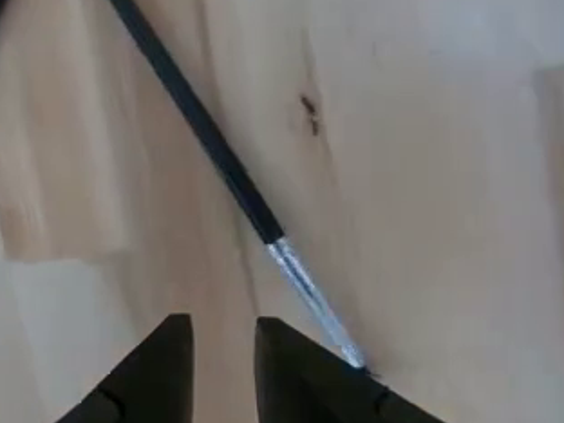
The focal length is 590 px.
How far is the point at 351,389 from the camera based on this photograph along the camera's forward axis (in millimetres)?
77

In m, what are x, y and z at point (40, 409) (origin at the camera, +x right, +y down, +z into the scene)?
(-0.081, 0.067, 0.184)

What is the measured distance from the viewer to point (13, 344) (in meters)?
0.182

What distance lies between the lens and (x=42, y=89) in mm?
170

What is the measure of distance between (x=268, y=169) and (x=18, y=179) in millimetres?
79

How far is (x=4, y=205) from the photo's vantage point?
0.176m

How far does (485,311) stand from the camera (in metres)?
0.163

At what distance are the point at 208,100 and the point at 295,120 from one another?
2.5cm

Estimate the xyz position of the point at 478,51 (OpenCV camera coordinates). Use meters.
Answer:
(0.046, -0.038, 0.155)

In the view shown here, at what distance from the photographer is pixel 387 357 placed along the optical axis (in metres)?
0.167

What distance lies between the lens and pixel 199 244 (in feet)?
0.557

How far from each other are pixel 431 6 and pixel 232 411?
12.3 cm

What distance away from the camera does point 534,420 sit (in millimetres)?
165

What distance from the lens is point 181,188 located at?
0.168 m

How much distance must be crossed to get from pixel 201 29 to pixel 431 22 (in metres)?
0.058

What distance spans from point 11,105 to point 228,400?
0.112 metres

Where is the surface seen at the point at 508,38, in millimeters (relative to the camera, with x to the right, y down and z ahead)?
(52, -41, 154)

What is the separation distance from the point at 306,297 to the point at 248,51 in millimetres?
69
